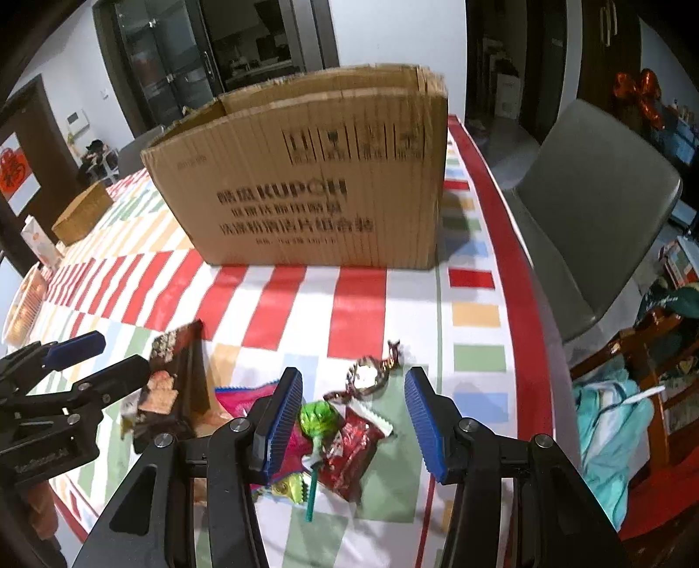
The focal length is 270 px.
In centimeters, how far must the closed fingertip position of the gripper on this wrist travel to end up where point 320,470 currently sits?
6.5

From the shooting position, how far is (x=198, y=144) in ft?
0.451

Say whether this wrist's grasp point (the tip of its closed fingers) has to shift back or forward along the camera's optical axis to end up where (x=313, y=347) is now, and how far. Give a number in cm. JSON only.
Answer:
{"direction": "forward", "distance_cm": 7.0}

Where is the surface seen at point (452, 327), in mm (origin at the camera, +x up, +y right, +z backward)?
(-20, 75, -193)

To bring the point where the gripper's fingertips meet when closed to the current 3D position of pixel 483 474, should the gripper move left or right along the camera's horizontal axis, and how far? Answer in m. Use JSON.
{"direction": "right", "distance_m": 0.033}

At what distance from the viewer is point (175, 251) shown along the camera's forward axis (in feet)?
0.975

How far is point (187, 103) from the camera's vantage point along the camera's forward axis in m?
1.132

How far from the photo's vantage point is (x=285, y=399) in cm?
9.2

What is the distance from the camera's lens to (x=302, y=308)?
22.0 cm

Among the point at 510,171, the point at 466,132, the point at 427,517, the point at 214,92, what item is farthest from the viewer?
the point at 510,171

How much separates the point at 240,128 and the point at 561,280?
64.7 cm

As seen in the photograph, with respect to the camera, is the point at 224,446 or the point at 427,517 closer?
the point at 224,446

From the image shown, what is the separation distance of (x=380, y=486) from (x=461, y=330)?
12.5 cm

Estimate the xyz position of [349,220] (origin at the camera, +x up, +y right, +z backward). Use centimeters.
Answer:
(5.8, -0.3, -18.7)

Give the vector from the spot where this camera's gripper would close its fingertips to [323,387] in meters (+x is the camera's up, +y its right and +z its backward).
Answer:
(-0.024, -0.022, -0.052)

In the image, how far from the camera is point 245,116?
121 mm

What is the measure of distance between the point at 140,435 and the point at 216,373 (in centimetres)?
8.6

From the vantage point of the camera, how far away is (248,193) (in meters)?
0.174

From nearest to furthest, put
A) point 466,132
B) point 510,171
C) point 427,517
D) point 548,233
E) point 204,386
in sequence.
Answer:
1. point 427,517
2. point 204,386
3. point 466,132
4. point 548,233
5. point 510,171

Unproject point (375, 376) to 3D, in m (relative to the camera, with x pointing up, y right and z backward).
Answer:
(-0.048, 0.014, -0.166)

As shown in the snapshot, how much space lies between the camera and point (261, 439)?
0.232 feet

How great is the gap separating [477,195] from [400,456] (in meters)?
0.287

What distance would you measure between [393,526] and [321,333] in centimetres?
15.0

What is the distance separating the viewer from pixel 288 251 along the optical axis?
8.95 inches

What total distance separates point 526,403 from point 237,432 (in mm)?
180

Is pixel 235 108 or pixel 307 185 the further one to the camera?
pixel 235 108

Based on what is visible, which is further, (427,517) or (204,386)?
(204,386)
